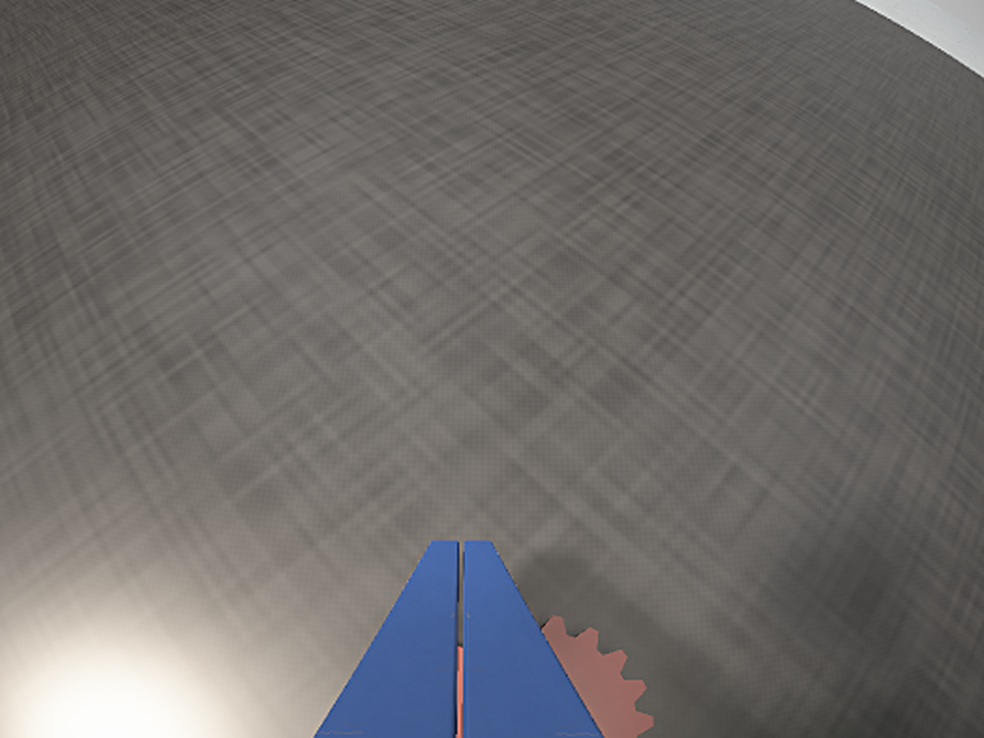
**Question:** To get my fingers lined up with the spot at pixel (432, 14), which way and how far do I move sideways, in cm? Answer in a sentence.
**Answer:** To be in line with the spot at pixel (432, 14), the fingertips should slide 1.9 cm left.

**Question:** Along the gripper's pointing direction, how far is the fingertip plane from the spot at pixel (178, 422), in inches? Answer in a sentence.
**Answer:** The remaining forward travel before the fingers are even with the spot at pixel (178, 422) is 2.1 in.

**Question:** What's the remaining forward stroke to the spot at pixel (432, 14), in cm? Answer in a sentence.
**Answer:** The spot at pixel (432, 14) lies ahead of the gripper tips, along the gripper axis, by 27.4 cm.

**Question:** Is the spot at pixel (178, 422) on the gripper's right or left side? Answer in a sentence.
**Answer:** Relative to the gripper, the spot at pixel (178, 422) is on the left.

